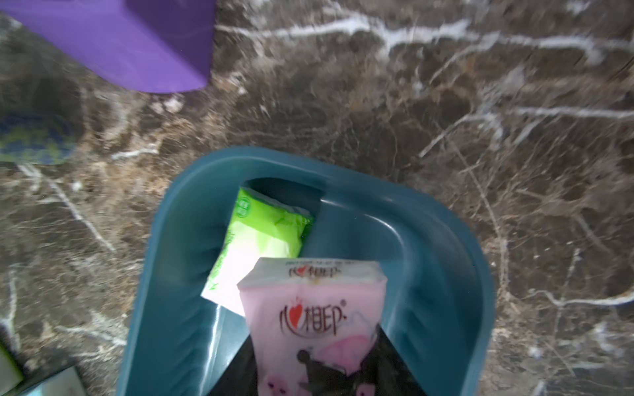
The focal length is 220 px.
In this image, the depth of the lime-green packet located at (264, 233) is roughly 5 inches.
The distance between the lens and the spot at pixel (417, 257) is 6 inches.
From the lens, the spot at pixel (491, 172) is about 6 inches away.
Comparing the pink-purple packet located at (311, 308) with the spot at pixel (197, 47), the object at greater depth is the spot at pixel (197, 47).
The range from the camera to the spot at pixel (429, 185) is 6 inches.
